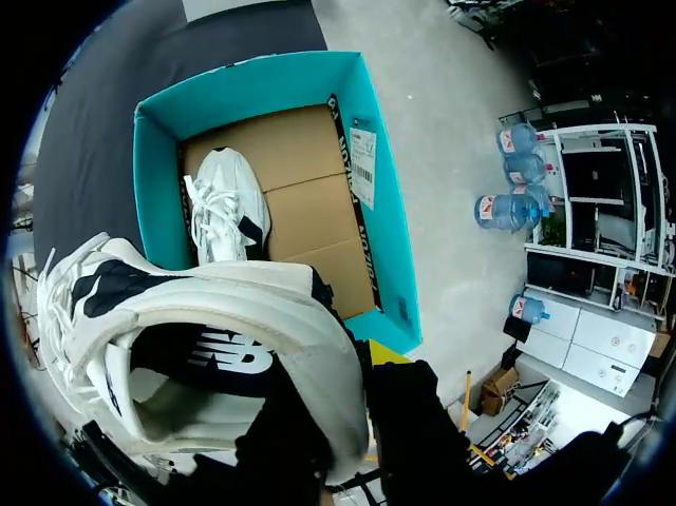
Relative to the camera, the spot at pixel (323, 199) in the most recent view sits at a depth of 356 mm.
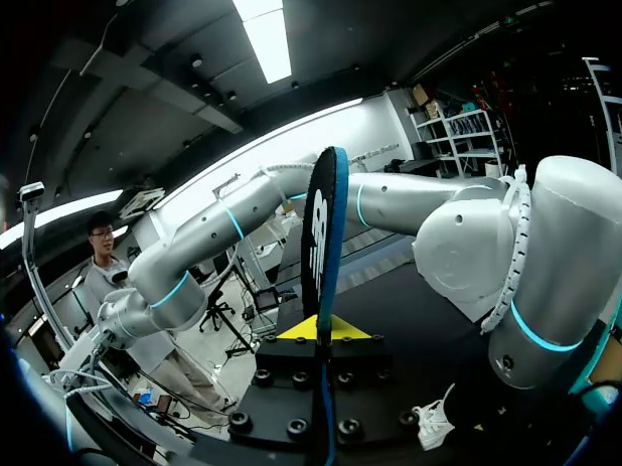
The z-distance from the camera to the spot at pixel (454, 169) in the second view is 3857 mm.
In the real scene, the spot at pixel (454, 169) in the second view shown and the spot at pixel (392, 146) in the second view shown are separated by 1674 mm, point to point.
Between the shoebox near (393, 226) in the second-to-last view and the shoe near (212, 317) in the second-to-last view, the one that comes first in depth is the shoe.
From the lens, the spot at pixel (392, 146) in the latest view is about 3733 mm away.
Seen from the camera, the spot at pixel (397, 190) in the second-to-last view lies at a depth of 236 mm.
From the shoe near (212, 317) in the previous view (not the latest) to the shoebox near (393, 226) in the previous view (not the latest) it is 235 mm.
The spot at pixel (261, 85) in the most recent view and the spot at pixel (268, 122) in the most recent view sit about 1084 mm from each other.
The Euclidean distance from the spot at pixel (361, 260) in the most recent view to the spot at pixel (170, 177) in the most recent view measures 5527 mm.
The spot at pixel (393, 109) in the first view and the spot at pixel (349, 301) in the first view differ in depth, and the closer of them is the spot at pixel (349, 301) in the first view.
